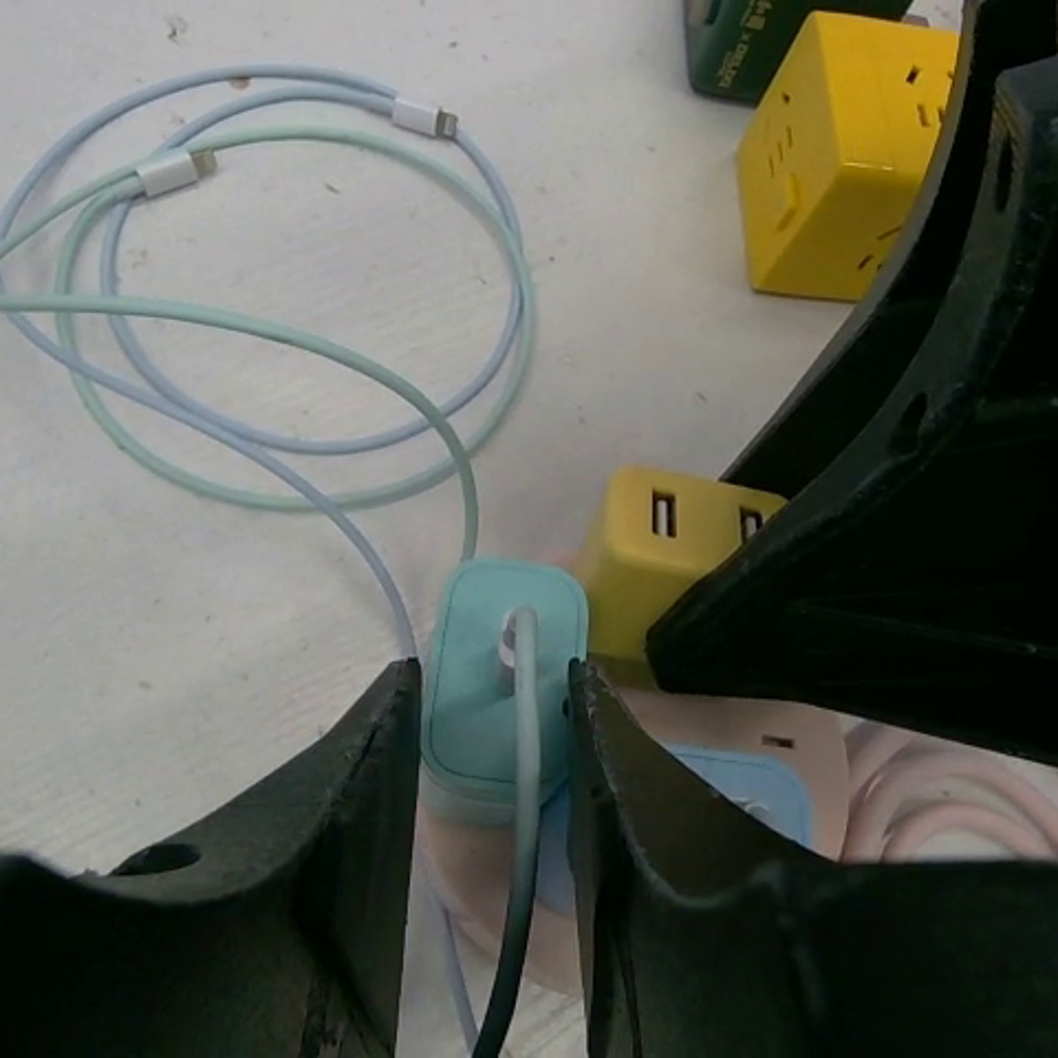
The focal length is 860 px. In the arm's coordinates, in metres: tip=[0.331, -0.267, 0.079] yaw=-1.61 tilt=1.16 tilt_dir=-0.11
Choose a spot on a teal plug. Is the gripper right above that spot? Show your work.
Teal plug: pixel (468, 710)
Spot straight below the gripper: (500, 677)
Offset right in the image: about -0.006 m
Offset up in the image: about -0.005 m
Image right, in the arm's axes = (cos(yaw), sin(yaw)) = (cos(-1.61), sin(-1.61)) = (-0.039, -0.999)
Image up, in the arm's axes = (-sin(yaw), cos(yaw)) = (0.999, -0.039)
Move = offset right * image right + offset up * image up = -0.006 * (-0.039, -0.999) + (-0.005) * (0.999, -0.039) = (-0.005, 0.006) m
Target = tip + move = (0.331, -0.267) + (-0.005, 0.006) = (0.326, -0.261) m
Distance to move = sqrt((-0.005)^2 + 0.006^2) = 0.008 m
Lined up (within 0.02 m)? 0.008 < 0.02, so yes
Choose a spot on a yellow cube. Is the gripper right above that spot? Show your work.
Yellow cube: pixel (838, 142)
Spot straight below the gripper: (500, 677)
Offset right in the image: about 0.089 m
Offset up in the image: about 0.146 m
Image right, in the arm's axes = (cos(yaw), sin(yaw)) = (cos(-1.61), sin(-1.61)) = (-0.039, -0.999)
Image up, in the arm's axes = (-sin(yaw), cos(yaw)) = (0.999, -0.039)
Move = offset right * image right + offset up * image up = 0.089 * (-0.039, -0.999) + 0.146 * (0.999, -0.039) = (0.142, -0.095) m
Target = tip + move = (0.331, -0.267) + (0.142, -0.095) = (0.473, -0.362) m
Distance to move = sqrt(0.142^2 + (-0.095)^2) = 0.171 m
Lined up (within 0.02 m)? 0.171 >= 0.02, so no
